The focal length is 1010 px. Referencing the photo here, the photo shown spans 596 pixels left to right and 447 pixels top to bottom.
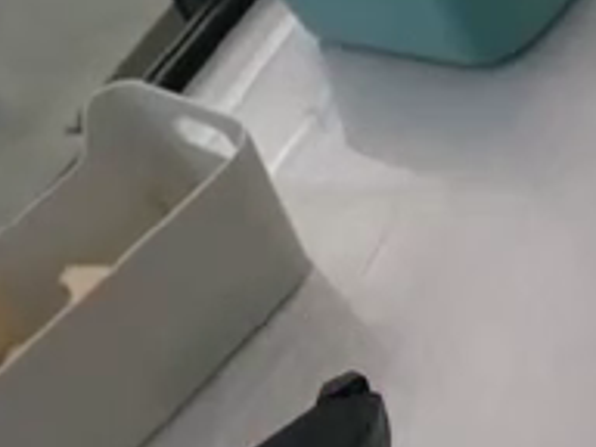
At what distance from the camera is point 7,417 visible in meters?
0.427

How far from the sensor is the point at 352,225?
506mm

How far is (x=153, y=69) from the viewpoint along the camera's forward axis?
71.8 cm

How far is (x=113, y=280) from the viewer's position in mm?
431

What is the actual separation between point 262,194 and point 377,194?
7.7 centimetres

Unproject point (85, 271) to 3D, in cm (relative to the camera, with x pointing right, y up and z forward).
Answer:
(-10.7, -2.5, 55.1)

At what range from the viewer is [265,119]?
614mm

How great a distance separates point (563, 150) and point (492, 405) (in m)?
0.145

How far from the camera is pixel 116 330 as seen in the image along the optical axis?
1.445 ft

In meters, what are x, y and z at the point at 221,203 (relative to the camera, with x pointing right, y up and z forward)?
(-0.031, 0.009, 0.451)

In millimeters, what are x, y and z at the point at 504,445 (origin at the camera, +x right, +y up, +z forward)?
(78, -84, 371)

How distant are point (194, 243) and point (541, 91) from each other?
0.196 meters

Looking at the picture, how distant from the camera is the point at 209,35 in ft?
2.349

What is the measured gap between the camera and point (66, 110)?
2.845 meters

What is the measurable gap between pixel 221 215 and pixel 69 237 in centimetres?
13.4

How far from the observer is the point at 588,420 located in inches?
14.18
